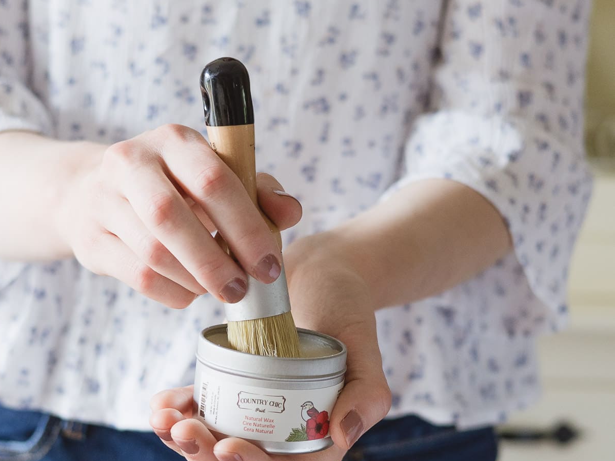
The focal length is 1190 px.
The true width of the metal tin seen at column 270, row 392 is 77mm.
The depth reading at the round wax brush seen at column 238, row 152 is 642mm.
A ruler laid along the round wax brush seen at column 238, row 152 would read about 163mm.
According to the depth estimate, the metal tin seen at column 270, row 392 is 633mm from the camera.
